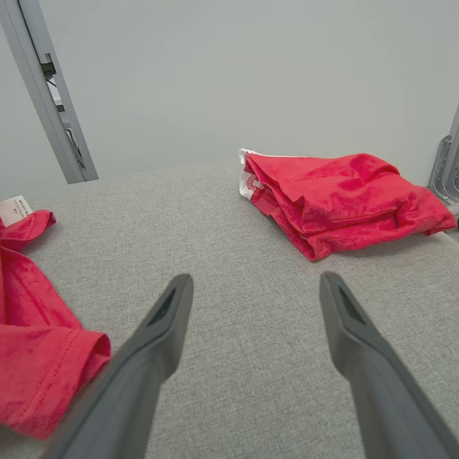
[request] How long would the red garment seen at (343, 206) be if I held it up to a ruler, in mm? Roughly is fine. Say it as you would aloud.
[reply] One hundred eighty-six millimetres
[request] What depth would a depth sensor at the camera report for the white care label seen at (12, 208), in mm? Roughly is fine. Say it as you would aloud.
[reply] Three hundred fourteen millimetres
